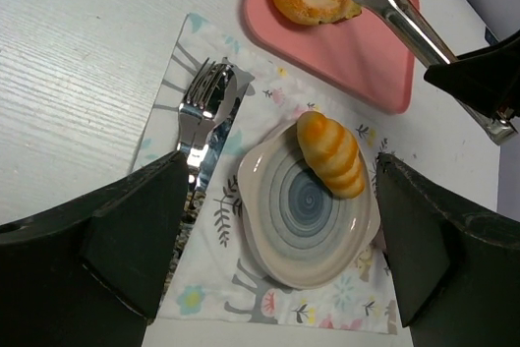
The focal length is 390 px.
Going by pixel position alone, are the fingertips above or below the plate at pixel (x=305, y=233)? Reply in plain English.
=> In the picture, the fingertips are above the plate at pixel (x=305, y=233).
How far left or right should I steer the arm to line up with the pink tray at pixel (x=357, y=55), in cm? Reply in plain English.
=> Measured left/right from the fingertips, the pink tray sits 8.9 centimeters right.
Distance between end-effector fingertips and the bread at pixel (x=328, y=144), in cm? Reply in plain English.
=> Right now, the bread at pixel (x=328, y=144) is 25.5 centimeters from the gripper tips.
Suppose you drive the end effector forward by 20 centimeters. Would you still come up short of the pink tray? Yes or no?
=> Yes.
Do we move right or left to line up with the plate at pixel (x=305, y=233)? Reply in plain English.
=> To center on the plate at pixel (x=305, y=233), the arm must translate right.
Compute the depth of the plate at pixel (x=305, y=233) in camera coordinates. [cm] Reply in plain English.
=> The estimated depth of the plate at pixel (x=305, y=233) from the camera is 42.7 centimeters.
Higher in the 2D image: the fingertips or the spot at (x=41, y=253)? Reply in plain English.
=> In the 2D image, the fingertips appear higher than the spot at (x=41, y=253).
